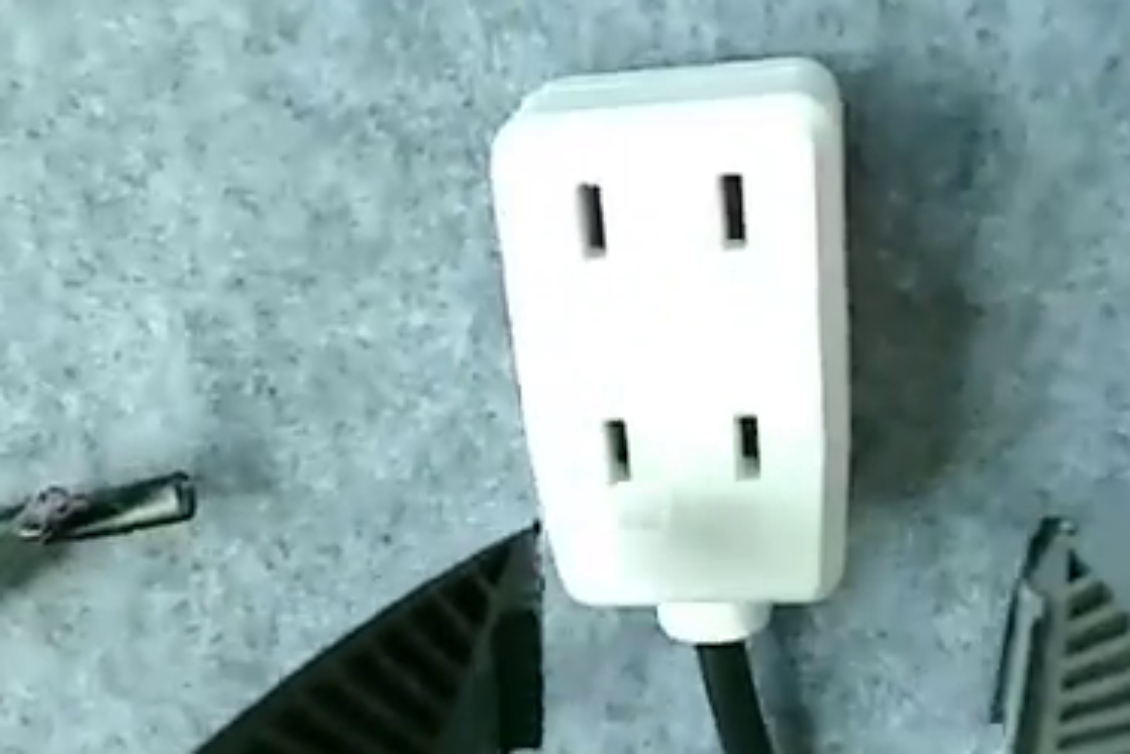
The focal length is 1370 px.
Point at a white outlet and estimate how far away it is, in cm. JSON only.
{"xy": [671, 340], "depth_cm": 12.2}
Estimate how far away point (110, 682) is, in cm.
17.5
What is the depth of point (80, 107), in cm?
14.7
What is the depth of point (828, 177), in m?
0.115
